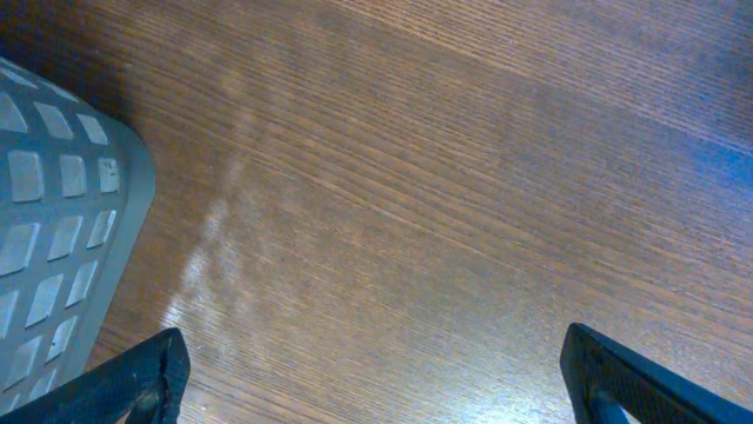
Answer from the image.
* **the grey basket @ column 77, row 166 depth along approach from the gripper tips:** 0.098 meters
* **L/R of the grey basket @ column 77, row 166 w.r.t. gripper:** left
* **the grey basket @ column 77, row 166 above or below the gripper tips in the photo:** above
